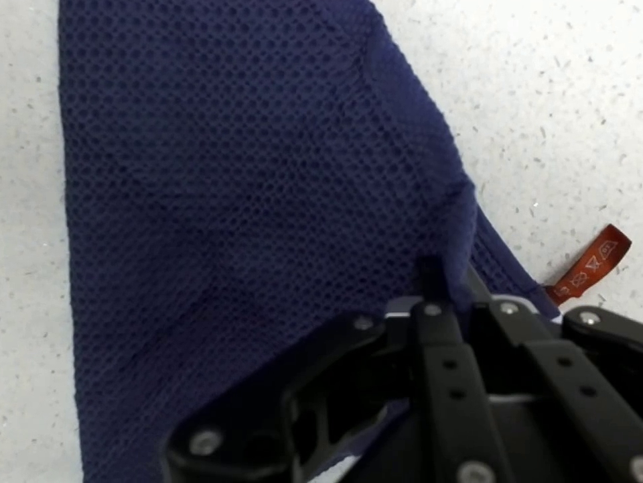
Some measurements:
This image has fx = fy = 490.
How distant is the point at (x=258, y=270) from the point at (x=104, y=162), in metres? I'd say 0.078 meters.
Give the 3D distance separating the point at (x=144, y=30) and the point at (x=45, y=41). (Unit: metres) roughly 0.066 meters
Depth reading at the point at (x=223, y=353), in metres? Depth: 0.220 meters.
distance from camera to the point at (x=449, y=347), in metres? Approximately 0.103 meters.
Distance of the point at (x=144, y=30) from the lens, in metres? Depth: 0.196 meters.
